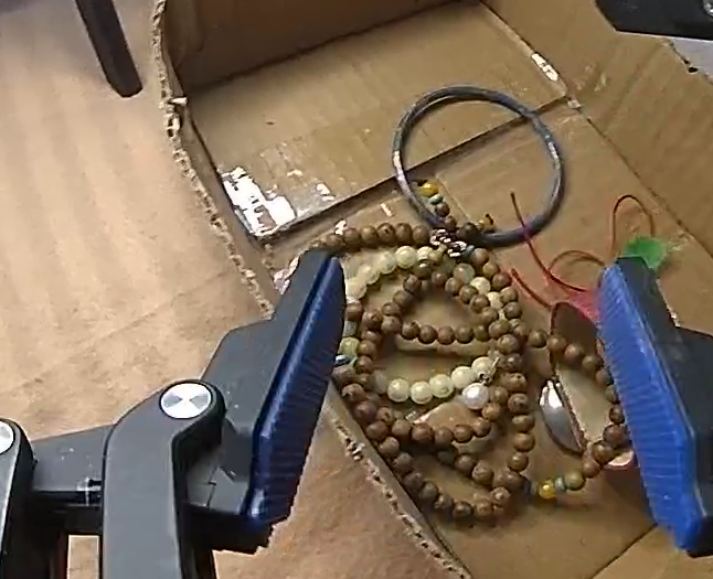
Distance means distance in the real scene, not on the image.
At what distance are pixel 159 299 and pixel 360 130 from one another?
0.10 metres

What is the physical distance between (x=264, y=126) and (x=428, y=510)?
0.524 feet

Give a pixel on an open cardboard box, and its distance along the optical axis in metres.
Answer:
[696,110], 0.231 metres

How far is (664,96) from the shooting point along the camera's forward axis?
24.1 cm

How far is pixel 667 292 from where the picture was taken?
9.64 inches

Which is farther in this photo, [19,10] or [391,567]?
[19,10]

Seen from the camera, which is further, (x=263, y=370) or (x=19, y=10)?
(x=19, y=10)

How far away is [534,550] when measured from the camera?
20.7cm

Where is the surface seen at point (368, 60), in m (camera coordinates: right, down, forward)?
(0.004, -0.100, 0.287)

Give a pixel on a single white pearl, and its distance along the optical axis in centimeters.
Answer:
(472, 397), 22.2 centimeters

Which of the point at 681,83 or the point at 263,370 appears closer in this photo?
the point at 263,370

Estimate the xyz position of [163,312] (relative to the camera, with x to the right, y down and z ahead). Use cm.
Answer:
(-7.0, 1.1, 24.2)

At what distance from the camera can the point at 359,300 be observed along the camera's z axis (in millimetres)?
242

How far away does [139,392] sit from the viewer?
230 mm

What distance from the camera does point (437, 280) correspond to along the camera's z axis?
0.24m

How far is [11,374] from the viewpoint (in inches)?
8.97

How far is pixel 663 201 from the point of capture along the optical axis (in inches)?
10.43

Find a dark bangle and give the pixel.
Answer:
[481, 165]

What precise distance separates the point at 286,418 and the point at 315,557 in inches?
5.51

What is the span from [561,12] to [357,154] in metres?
0.11
